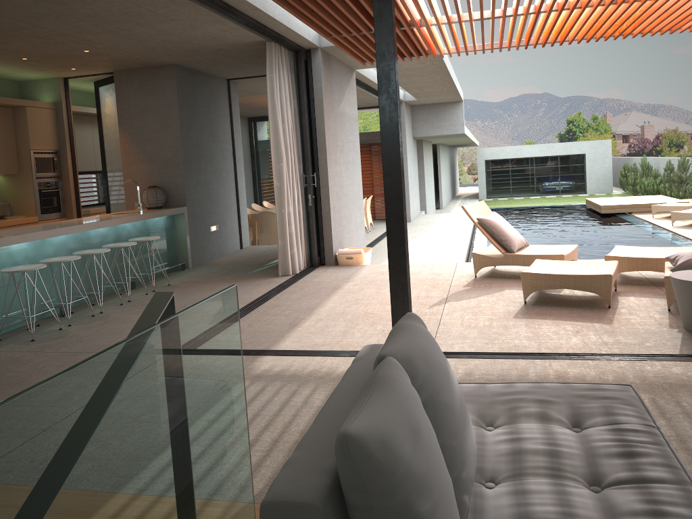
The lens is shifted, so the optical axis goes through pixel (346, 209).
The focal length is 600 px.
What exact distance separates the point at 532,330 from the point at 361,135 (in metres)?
13.6

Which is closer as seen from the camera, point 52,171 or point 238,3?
point 238,3

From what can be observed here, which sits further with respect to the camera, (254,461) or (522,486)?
(254,461)

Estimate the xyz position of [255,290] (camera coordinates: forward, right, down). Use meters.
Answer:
(6.81, -1.04, 0.92)

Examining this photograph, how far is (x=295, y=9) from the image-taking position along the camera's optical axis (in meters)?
5.49

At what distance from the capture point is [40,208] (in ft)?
28.4

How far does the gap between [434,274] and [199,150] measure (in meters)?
4.19

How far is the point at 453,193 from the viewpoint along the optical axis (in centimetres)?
3563

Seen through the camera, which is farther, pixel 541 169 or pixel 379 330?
pixel 541 169

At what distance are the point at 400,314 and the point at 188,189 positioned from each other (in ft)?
18.3

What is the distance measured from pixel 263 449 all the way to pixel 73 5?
4405 millimetres

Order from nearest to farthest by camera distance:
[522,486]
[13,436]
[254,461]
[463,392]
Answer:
[13,436] → [522,486] → [463,392] → [254,461]

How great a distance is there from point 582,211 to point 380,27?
45.3 ft

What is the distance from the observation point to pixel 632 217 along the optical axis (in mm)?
14048

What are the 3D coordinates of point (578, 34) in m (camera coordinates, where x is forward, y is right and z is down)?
(7.83, 3.04, -2.29)

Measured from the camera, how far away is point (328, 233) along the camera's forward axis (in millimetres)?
8224

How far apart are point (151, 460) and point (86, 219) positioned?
640 centimetres

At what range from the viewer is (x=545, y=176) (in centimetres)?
3182

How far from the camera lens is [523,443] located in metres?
1.97

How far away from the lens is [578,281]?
5242 mm

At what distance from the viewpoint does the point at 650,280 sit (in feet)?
20.1

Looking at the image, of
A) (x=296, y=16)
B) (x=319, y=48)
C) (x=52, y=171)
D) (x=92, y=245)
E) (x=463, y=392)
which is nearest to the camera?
(x=463, y=392)

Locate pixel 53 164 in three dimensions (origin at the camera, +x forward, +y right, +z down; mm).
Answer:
(8958, -4394, -672)
